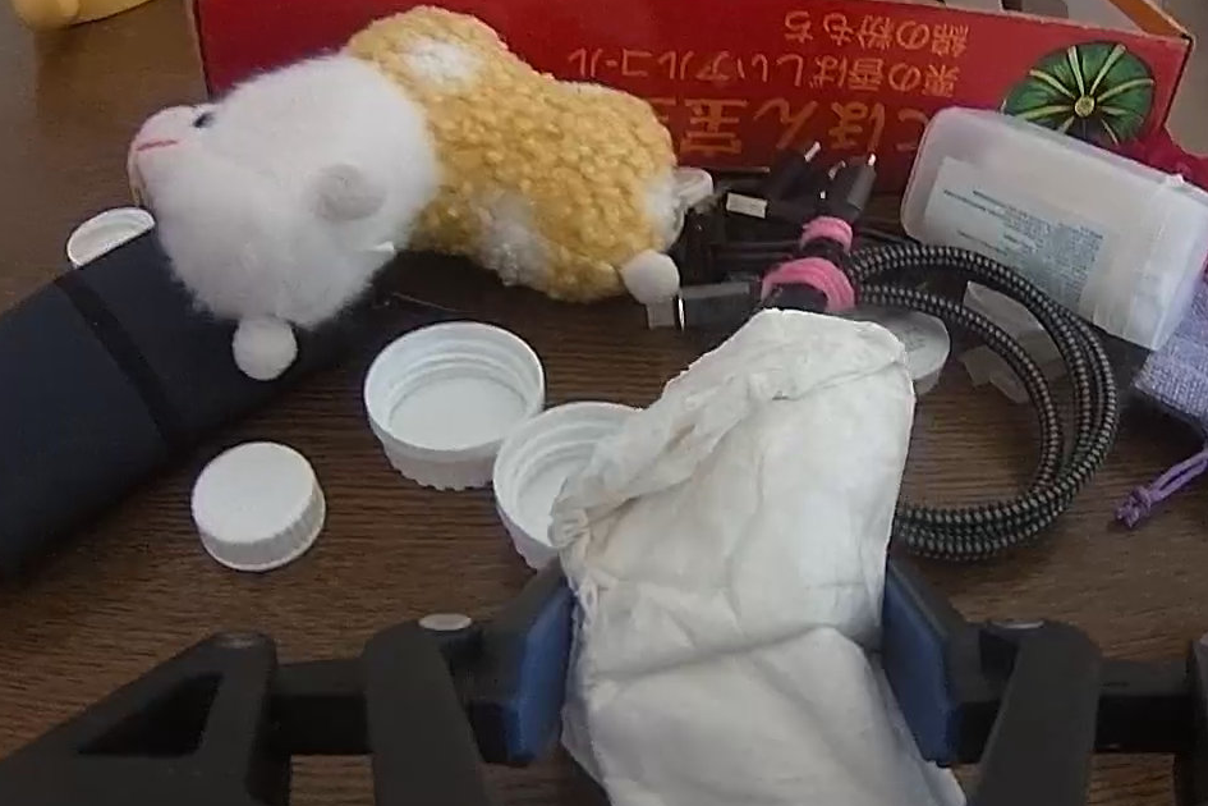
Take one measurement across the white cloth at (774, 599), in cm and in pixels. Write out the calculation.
True size ≈ 4.4 cm
Opposite edges: (575, 623), (885, 587)
Size in pixels = √((885 − 575)² + (623 − 587)²) = 312 px
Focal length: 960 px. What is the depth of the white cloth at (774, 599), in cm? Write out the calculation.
Distance from the camera = focal length × true size / size in pixels = 960 × 4.4 / 312 = 13.5 cm
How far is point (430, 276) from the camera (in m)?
0.261
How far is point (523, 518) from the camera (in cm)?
18.2
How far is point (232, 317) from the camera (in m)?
0.186
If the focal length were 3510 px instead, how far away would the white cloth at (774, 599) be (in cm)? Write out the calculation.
Distance from the camera = focal length × true size / size in pixels = 3510 × 4.4 / 312 = 49.5 cm
